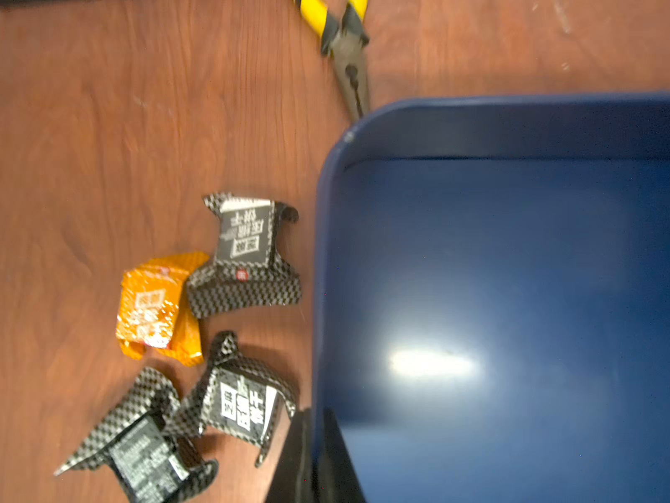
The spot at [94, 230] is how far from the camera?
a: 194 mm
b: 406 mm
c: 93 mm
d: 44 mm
a
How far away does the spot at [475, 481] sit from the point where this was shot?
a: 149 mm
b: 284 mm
a
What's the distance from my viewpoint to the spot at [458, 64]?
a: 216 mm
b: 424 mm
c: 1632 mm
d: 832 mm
a
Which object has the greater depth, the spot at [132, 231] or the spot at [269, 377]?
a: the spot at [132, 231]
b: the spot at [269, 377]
a
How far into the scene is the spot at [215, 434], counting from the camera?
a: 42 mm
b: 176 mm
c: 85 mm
b
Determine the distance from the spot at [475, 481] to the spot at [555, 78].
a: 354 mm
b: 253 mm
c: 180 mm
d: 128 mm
b
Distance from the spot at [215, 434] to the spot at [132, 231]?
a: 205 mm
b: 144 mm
b
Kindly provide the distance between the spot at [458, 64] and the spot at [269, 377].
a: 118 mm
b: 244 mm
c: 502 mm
b
